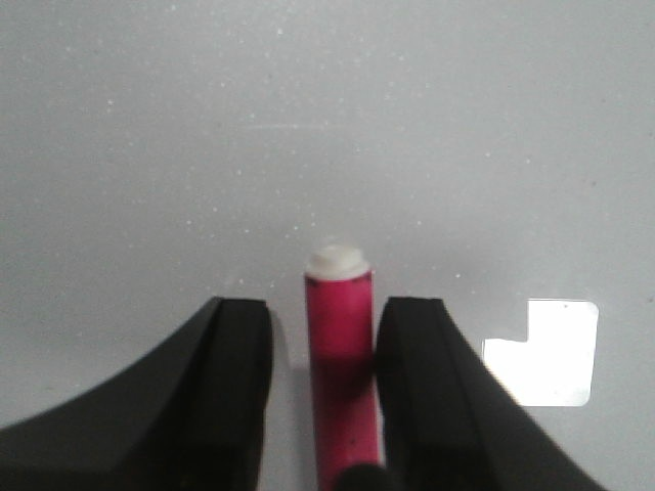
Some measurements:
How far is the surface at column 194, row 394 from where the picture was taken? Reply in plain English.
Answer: The surface at column 194, row 394 lies at roughly 81 millimetres from the camera.
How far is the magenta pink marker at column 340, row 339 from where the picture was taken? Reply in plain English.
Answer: The magenta pink marker at column 340, row 339 lies at roughly 111 millimetres from the camera.
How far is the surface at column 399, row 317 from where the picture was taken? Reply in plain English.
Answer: The surface at column 399, row 317 lies at roughly 104 millimetres from the camera.
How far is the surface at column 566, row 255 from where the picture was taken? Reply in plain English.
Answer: The surface at column 566, row 255 lies at roughly 123 millimetres from the camera.
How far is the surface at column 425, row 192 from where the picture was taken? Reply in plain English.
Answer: The surface at column 425, row 192 lies at roughly 121 millimetres from the camera.
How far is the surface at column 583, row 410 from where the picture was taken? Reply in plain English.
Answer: The surface at column 583, row 410 lies at roughly 128 millimetres from the camera.
